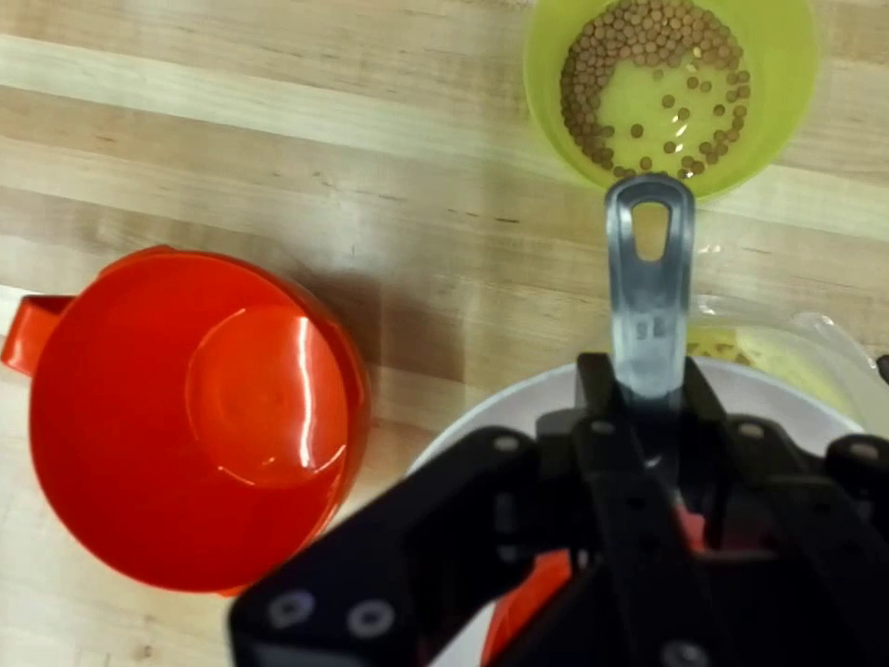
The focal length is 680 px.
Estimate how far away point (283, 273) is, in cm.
34.6
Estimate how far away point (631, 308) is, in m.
0.14
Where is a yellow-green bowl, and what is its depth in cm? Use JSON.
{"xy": [781, 47], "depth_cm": 28.9}
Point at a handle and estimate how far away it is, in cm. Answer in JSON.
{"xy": [40, 311], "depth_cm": 28.4}
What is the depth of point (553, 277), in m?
0.33
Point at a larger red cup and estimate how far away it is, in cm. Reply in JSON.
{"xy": [192, 364], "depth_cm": 34.6}
